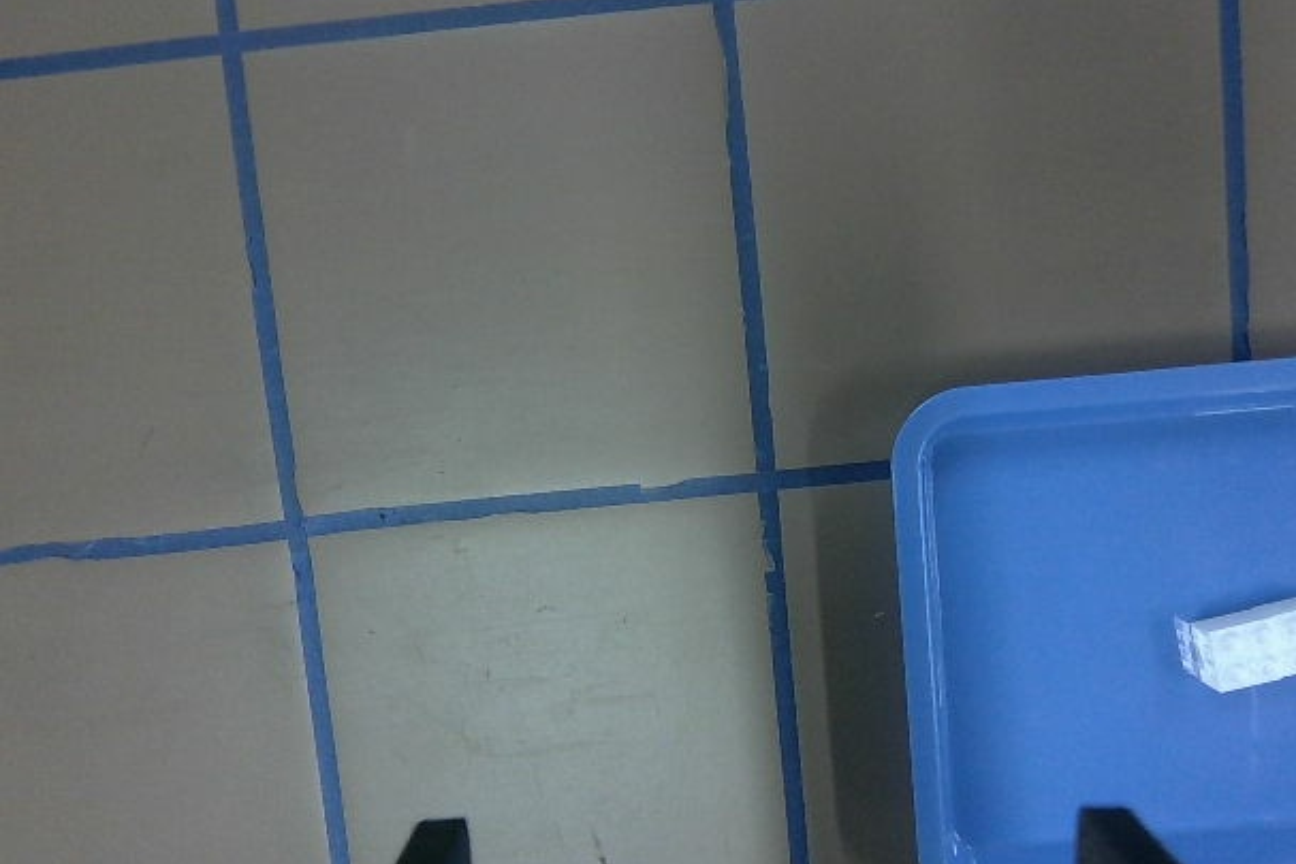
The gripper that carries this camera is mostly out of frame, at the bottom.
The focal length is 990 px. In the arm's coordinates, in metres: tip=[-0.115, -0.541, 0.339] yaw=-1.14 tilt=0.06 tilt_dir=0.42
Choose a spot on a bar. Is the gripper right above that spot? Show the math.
Bar: at (1262, 643)
Where the gripper would land: (719, 556)
Error right in the picture: about 0.264 m
Error up in the picture: about -0.045 m
Picture right, in the arm's axes = (cos(yaw), sin(yaw)) = (cos(-1.14), sin(-1.14)) = (0.418, -0.909)
Picture up, in the arm's axes = (-sin(yaw), cos(yaw)) = (0.909, 0.418)
Move = error right * picture right + error up * picture up = 0.264 * (0.418, -0.909) + (-0.045) * (0.909, 0.418) = (0.069, -0.259) m
Goal = tip + move = (-0.115, -0.541) + (0.069, -0.259) = (-0.046, -0.800) m
Distance to move = sqrt(0.069^2 + (-0.259)^2) = 0.268 m
Lined up (within 0.02 m)? 0.268 >= 0.02, so no
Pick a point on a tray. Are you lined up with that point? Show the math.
Tray: at (1047, 668)
Where the gripper would land: (719, 556)
Error right in the picture: about 0.167 m
Error up in the picture: about -0.061 m
Picture right, in the arm's axes = (cos(yaw), sin(yaw)) = (cos(-1.14), sin(-1.14)) = (0.418, -0.909)
Picture up, in the arm's axes = (-sin(yaw), cos(yaw)) = (0.909, 0.418)
Move = error right * picture right + error up * picture up = 0.167 * (0.418, -0.909) + (-0.061) * (0.909, 0.418) = (0.014, -0.177) m
Goal = tip + move = (-0.115, -0.541) + (0.014, -0.177) = (-0.101, -0.718) m
Distance to move = sqrt(0.014^2 + (-0.177)^2) = 0.178 m
Lined up (within 0.02 m)? 0.178 >= 0.02, so no
